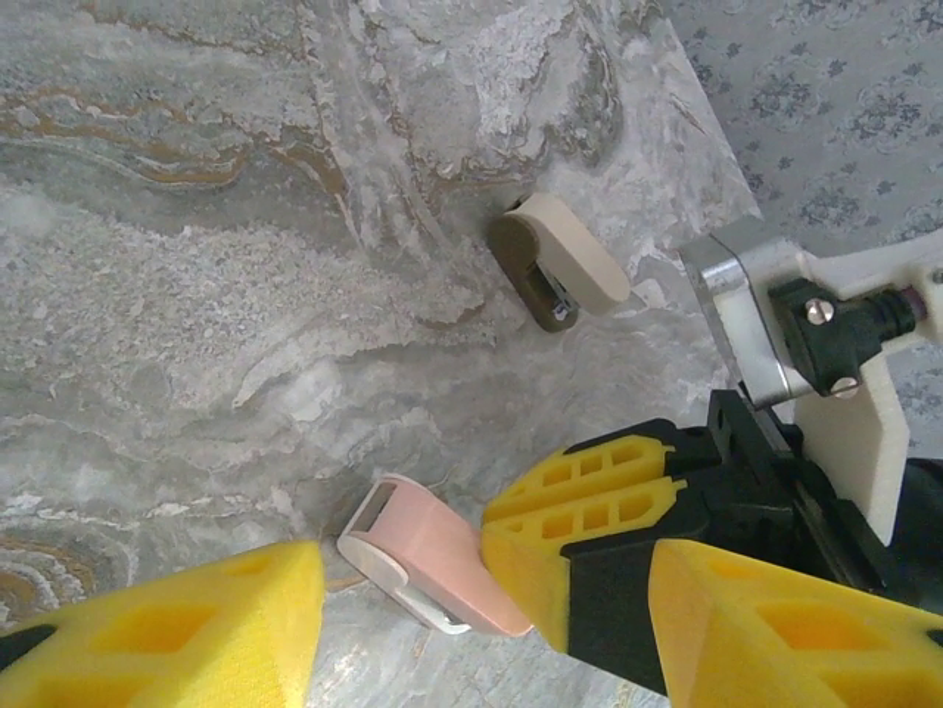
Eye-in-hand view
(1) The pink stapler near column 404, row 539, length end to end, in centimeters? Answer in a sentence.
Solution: The estimate for the length of the pink stapler near column 404, row 539 is 6.7 cm.
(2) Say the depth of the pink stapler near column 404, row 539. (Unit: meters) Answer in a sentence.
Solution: Along the camera's viewing axis, the pink stapler near column 404, row 539 is 0.175 m out.
